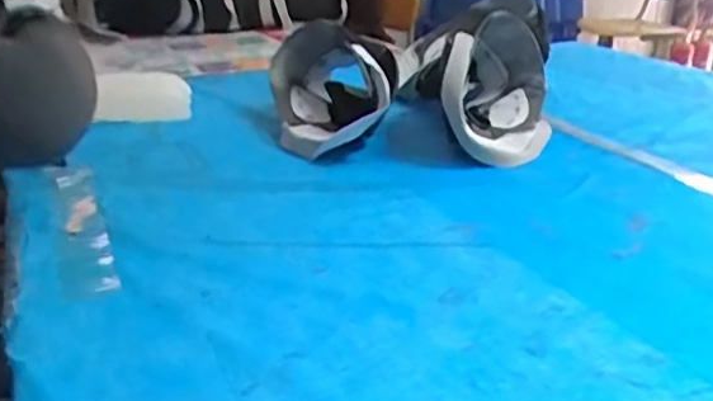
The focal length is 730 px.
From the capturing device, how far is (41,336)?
1.907ft

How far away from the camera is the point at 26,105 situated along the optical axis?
0.702 metres

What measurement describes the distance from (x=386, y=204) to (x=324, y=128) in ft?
0.767

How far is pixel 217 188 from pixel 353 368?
419 millimetres

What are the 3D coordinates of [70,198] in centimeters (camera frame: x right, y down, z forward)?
(-33.2, -0.2, 85.1)

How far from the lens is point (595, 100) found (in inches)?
43.80

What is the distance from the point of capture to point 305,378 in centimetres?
49.8

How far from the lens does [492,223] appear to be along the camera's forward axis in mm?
722

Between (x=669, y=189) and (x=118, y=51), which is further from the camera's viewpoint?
(x=118, y=51)

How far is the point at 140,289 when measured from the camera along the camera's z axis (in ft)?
2.071

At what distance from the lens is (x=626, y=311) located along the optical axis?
562mm

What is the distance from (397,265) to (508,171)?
0.273m

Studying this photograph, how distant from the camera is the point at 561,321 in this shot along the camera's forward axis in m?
0.550

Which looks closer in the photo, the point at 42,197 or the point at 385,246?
the point at 385,246

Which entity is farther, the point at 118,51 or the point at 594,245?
the point at 118,51

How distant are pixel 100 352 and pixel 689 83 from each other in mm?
1044

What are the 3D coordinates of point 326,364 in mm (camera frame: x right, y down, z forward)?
(-21, 115, 511)

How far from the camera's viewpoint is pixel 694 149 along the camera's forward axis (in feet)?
3.042

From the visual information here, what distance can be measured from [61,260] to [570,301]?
0.472 meters

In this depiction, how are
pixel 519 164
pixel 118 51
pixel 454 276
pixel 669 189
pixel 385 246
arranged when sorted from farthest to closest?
pixel 118 51 > pixel 519 164 > pixel 669 189 > pixel 385 246 > pixel 454 276

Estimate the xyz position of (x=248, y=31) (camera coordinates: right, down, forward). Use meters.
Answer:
(-0.245, -0.383, 1.648)

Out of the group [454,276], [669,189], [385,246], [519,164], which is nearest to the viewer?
[454,276]

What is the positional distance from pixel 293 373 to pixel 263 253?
0.658 ft
